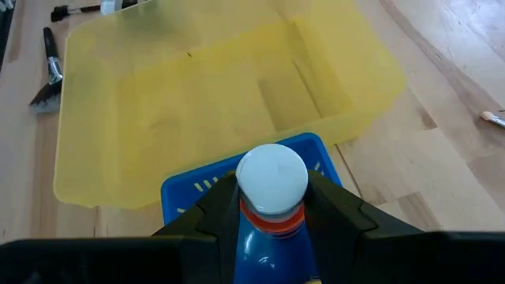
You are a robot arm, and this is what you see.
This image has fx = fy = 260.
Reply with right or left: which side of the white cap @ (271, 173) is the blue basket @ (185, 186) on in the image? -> left
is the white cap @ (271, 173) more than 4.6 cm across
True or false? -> false
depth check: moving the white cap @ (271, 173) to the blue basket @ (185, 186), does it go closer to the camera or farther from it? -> farther
